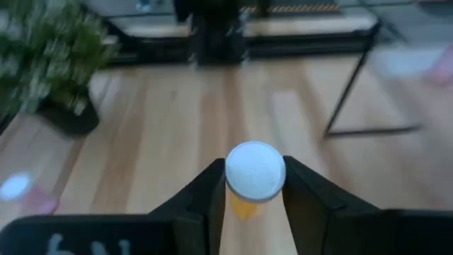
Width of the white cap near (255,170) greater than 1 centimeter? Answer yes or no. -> yes
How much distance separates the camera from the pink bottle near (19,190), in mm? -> 239 millimeters
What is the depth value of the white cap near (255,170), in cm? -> 9.5 centimeters
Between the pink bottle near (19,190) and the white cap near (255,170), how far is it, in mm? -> 278 millimeters
